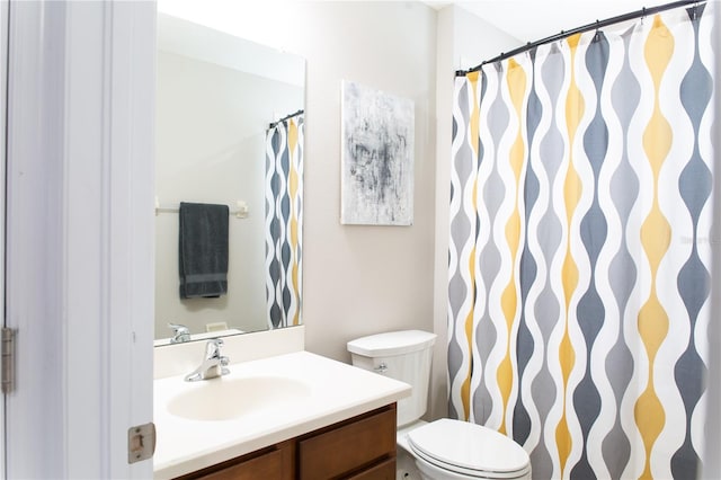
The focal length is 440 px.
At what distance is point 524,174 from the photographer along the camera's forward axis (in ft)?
6.22

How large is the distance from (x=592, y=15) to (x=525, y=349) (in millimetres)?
1804

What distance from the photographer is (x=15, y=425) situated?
0.60 metres

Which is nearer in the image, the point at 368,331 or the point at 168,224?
the point at 168,224

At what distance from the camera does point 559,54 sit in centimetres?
179

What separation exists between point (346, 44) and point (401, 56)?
352 mm

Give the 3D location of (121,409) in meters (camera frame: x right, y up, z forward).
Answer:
(-0.33, -0.23, 0.60)

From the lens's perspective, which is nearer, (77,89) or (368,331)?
(77,89)

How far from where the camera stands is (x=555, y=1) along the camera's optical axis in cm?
222

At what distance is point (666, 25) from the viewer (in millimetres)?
1511

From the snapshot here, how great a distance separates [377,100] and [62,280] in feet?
5.44

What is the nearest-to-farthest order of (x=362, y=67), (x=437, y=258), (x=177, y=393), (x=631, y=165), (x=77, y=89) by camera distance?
(x=77, y=89)
(x=177, y=393)
(x=631, y=165)
(x=362, y=67)
(x=437, y=258)

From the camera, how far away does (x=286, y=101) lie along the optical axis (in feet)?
5.61

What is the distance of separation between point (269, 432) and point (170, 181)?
87 cm

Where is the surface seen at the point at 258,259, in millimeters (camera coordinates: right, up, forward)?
(-386, -75, 1667)

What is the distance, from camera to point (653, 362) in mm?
1536

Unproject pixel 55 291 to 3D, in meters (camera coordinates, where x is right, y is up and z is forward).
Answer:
(-0.39, -0.07, 0.56)

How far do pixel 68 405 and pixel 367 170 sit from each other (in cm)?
155

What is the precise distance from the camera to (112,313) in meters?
0.59

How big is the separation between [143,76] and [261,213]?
1.06m

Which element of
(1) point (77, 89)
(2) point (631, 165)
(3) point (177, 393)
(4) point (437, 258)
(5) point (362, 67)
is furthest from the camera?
(4) point (437, 258)

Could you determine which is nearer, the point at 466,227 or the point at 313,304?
the point at 313,304

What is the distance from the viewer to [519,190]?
1911 millimetres
